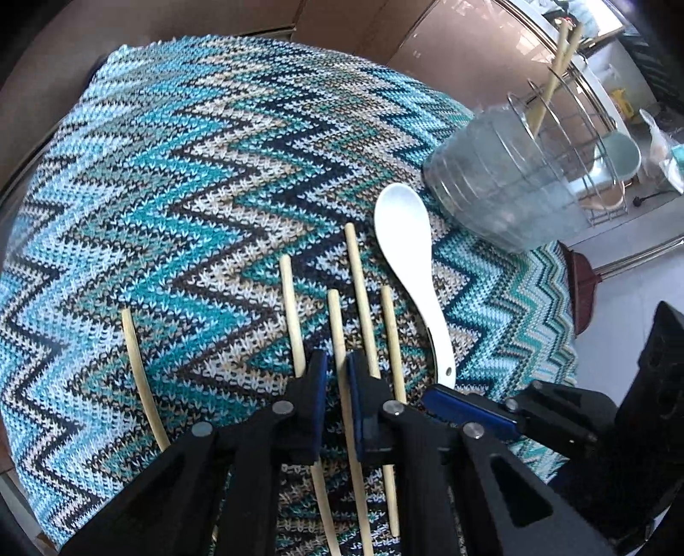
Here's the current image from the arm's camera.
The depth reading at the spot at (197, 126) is 12.2 cm.
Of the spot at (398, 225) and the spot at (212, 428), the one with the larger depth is the spot at (398, 225).
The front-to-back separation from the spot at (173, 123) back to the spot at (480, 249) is 7.7 cm.
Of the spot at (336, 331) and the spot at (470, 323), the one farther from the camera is the spot at (470, 323).
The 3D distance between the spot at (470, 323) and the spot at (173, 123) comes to 24.0 cm.
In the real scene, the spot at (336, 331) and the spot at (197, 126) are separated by 14.8 cm, point to point.
